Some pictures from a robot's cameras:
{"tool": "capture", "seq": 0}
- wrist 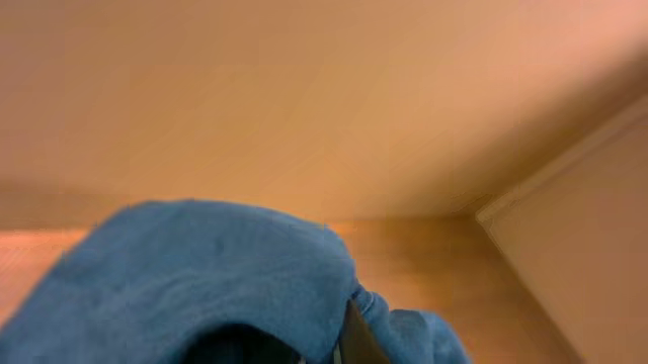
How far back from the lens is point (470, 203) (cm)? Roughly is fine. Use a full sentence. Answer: The camera is separated from point (470, 203) by 83 cm.
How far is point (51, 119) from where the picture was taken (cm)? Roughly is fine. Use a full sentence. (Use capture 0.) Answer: The camera sees point (51, 119) at a depth of 31 cm.
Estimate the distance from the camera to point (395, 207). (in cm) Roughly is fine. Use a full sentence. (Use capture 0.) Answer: Point (395, 207) is at a depth of 71 cm.
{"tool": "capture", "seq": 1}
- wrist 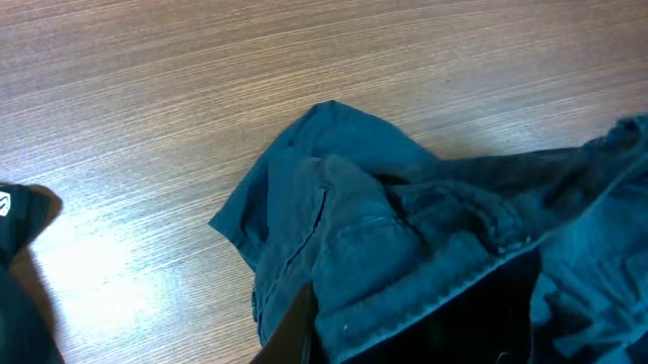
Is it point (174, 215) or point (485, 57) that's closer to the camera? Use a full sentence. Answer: Of point (174, 215) and point (485, 57), the one in front from the camera's view is point (174, 215).
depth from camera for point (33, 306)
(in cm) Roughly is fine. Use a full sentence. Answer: The photo places point (33, 306) at a depth of 26 cm.
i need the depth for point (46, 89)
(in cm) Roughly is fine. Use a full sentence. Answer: The distance from the camera to point (46, 89) is 29 cm.
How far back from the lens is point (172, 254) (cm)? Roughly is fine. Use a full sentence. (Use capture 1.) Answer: Relative to the camera, point (172, 254) sits at a depth of 29 cm.
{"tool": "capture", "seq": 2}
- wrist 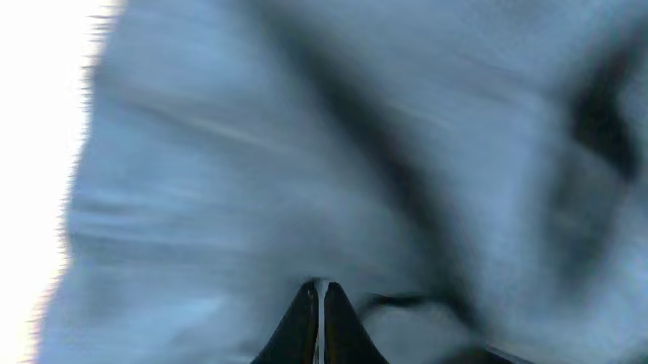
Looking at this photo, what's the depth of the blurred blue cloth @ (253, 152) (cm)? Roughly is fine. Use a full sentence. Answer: The blurred blue cloth @ (253, 152) sits 12 cm from the camera.
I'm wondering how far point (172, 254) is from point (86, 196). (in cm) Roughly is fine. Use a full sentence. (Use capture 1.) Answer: The straight-line distance between point (86, 196) and point (172, 254) is 9 cm.
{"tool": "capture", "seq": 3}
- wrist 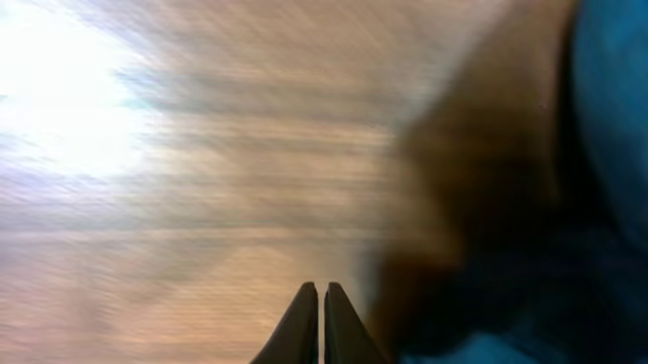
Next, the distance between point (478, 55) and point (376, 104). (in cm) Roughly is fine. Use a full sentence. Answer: The 3D distance between point (478, 55) and point (376, 104) comes to 5 cm.
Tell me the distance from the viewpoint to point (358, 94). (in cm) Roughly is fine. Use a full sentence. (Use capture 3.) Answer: From where the picture was taken, point (358, 94) is about 13 cm away.
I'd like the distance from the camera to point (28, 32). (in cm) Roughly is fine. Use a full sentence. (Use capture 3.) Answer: Point (28, 32) sits 10 cm from the camera.
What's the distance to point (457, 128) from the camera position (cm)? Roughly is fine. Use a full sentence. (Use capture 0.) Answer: Point (457, 128) appears at a camera distance of 56 cm.
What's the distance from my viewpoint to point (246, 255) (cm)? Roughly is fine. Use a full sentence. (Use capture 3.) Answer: Measured from the camera, point (246, 255) is 13 cm away.
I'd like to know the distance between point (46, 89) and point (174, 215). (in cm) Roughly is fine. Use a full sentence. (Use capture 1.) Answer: distance from point (46, 89) to point (174, 215) is roughly 16 cm
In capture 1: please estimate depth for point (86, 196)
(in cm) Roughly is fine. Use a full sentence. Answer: The distance from the camera to point (86, 196) is 28 cm.
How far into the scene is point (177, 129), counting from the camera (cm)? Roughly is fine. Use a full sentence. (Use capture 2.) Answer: Point (177, 129) sits 11 cm from the camera.
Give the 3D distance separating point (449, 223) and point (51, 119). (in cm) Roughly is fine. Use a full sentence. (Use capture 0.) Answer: As the crow flies, point (449, 223) to point (51, 119) is 79 cm.
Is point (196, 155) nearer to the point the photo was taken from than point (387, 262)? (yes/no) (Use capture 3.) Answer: yes
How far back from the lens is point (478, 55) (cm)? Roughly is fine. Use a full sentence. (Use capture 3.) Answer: In camera coordinates, point (478, 55) has a depth of 13 cm.
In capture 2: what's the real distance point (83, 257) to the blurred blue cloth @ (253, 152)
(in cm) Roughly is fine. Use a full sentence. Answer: The distance separating point (83, 257) and the blurred blue cloth @ (253, 152) is roughly 7 cm.
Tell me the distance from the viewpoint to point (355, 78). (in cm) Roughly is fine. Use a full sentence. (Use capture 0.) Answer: From the lens, point (355, 78) is about 41 cm away.
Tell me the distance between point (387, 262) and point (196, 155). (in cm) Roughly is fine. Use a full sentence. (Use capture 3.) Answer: The vector from point (387, 262) to point (196, 155) has a length of 9 cm.
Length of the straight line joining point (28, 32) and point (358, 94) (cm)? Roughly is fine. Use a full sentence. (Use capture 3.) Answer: The Euclidean distance from point (28, 32) to point (358, 94) measures 11 cm.
